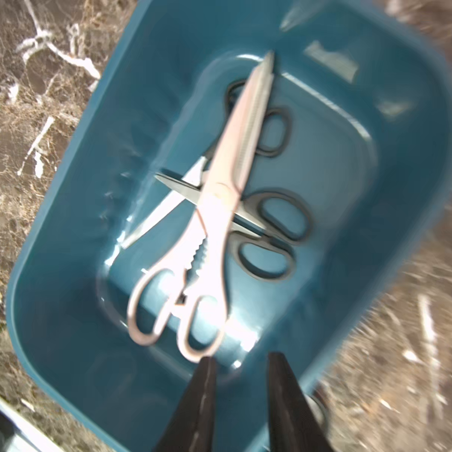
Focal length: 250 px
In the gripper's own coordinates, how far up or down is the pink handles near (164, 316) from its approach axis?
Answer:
Move 0.052 metres down.
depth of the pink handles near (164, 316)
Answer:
Looks like 0.188 metres.
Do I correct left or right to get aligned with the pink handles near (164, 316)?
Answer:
Left.
